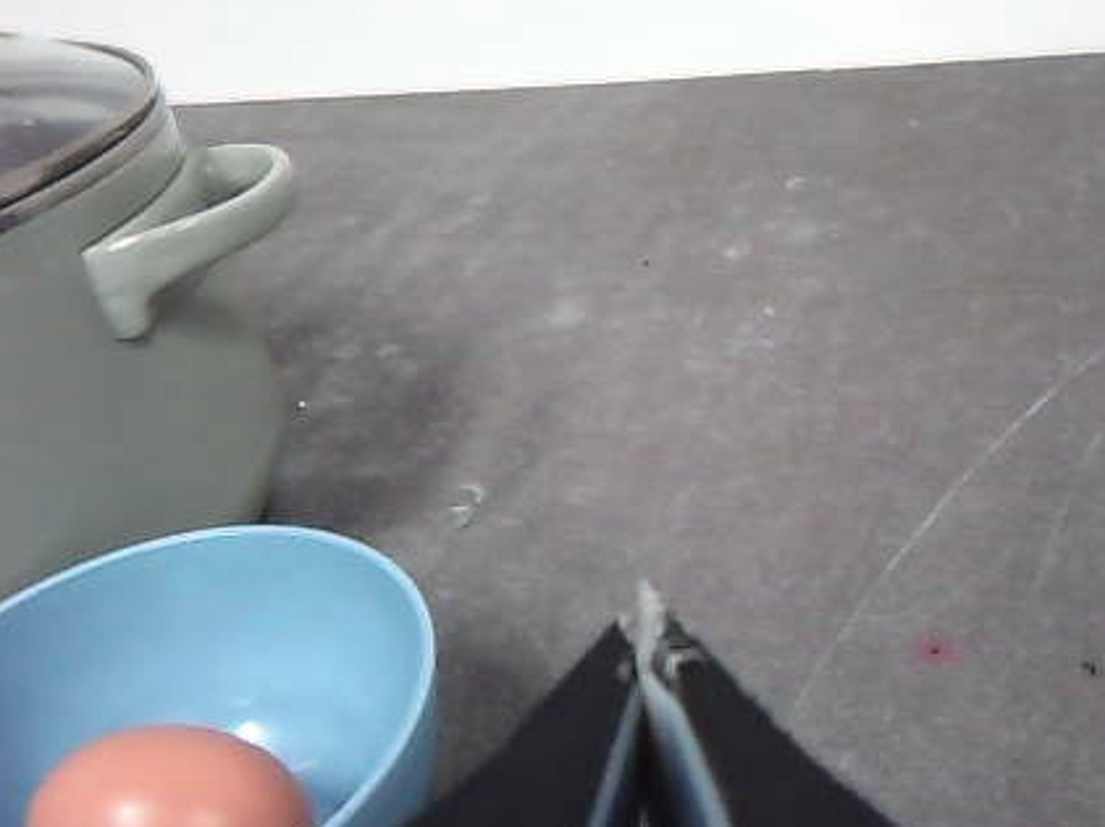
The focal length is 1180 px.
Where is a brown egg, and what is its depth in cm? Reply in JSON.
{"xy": [171, 807], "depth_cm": 24.3}
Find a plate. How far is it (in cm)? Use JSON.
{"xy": [316, 634], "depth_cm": 28.7}
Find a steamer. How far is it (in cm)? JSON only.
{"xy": [1, 374], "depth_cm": 26.8}
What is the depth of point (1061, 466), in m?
0.369
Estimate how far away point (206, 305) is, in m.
0.318
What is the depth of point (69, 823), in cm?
24.5
